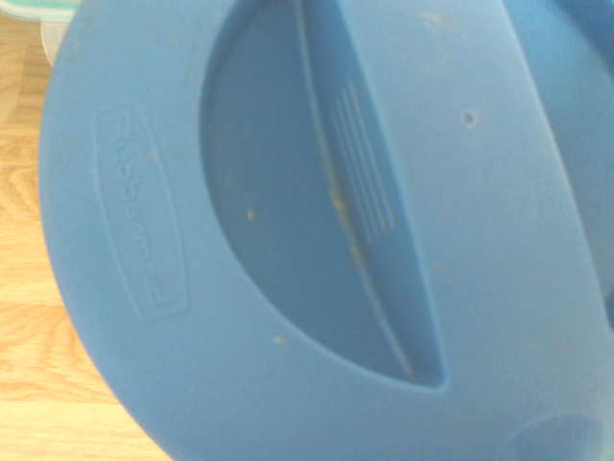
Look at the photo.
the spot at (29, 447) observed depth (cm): 30.2
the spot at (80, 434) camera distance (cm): 30.6
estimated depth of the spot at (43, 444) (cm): 30.3
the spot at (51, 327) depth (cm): 31.5
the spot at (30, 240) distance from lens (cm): 32.3
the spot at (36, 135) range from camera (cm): 33.6
